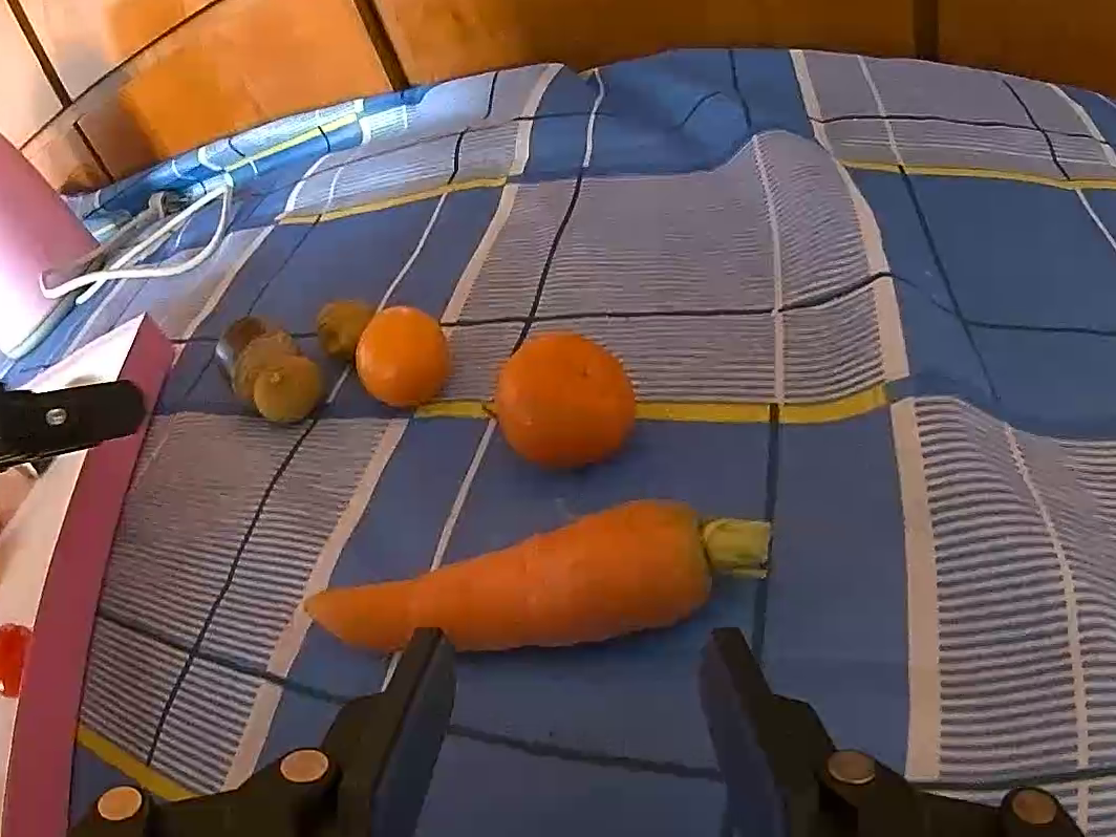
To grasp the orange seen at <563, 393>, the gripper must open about 4 centimetres.
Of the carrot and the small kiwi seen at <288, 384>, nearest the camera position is the carrot.
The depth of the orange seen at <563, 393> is 18 centimetres.
